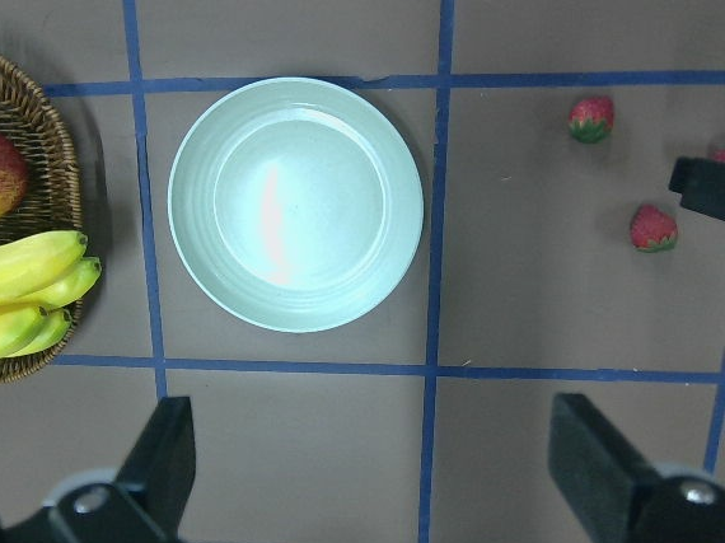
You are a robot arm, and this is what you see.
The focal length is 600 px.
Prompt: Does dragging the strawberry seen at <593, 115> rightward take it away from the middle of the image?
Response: yes

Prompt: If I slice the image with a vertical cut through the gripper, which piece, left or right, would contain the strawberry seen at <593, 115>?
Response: right

